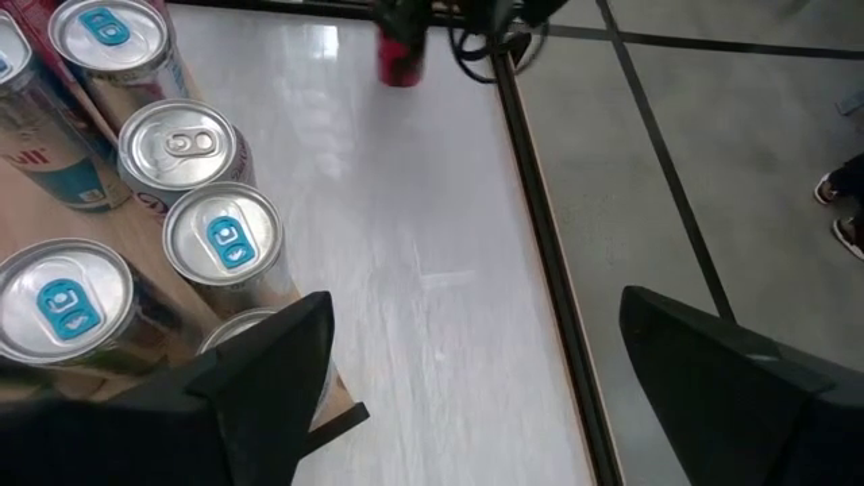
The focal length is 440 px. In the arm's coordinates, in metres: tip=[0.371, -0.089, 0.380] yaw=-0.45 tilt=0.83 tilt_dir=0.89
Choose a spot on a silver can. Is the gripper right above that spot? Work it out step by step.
Silver can: pixel (112, 41)
Going straight down, the gripper lands at: (349, 413)
Gap right in the picture ≈ -0.157 m
Gap up in the picture ≈ 0.156 m
Picture right, in the arm's axes = (cos(yaw), sin(yaw)) = (cos(-0.45), sin(-0.45)) = (0.900, -0.435)
Picture up, in the arm's axes = (-sin(yaw), cos(yaw)) = (0.435, 0.900)
Move = gap right × picture right + gap up × picture up = -0.157 × (0.900, -0.435) + 0.156 × (0.435, 0.900) = (-0.073, 0.209) m
Target = tip + move = (0.371, -0.089) + (-0.073, 0.209) = (0.298, 0.120) m
Length of the move = √((-0.073)² + 0.209²) = 0.221 m
Lined up (within 0.02 m)? 0.221 ≥ 0.02, so no
